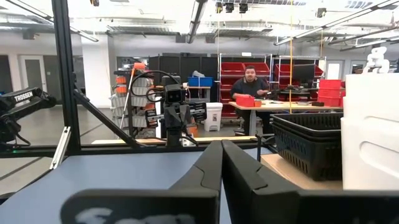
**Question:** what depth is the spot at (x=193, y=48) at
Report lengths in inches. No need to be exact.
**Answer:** 176 inches, roughly.

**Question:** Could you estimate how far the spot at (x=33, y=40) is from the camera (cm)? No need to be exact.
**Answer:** The depth is 361 centimeters.

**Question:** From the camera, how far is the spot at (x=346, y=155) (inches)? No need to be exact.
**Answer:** I'd say 7 inches.

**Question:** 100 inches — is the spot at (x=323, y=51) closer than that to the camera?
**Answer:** Nope.

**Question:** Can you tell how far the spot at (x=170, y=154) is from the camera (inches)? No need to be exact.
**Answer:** Somewhere near 28 inches.

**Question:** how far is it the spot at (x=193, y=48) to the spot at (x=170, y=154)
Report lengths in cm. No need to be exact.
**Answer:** ~405 centimeters

